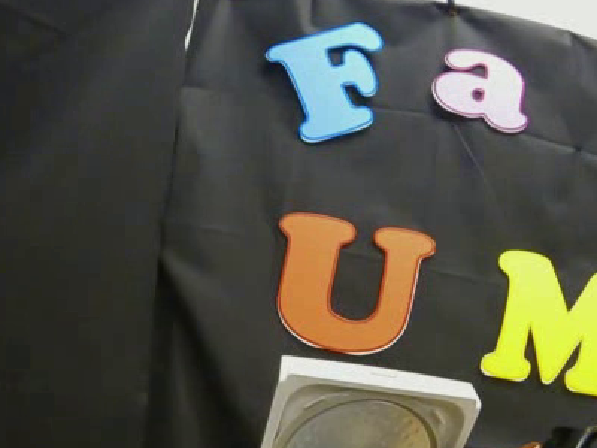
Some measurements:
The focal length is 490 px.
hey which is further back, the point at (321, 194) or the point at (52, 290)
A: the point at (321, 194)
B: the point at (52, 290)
A
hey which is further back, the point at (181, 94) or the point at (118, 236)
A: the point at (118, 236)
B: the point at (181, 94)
B
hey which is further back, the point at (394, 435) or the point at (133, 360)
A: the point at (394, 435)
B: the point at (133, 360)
B
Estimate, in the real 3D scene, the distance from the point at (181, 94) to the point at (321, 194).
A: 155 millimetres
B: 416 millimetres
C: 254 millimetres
B
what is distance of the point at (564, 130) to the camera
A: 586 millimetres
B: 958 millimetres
B
